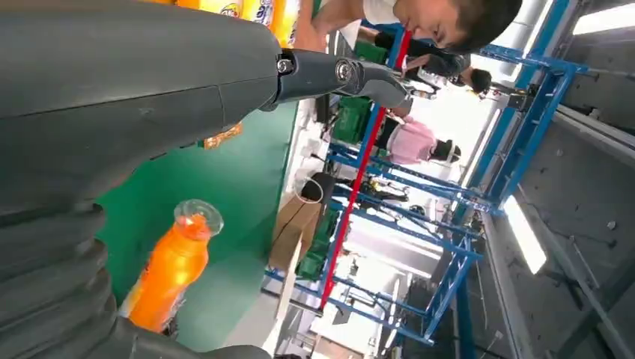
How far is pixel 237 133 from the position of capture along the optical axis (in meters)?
0.646

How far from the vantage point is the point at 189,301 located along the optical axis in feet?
2.280
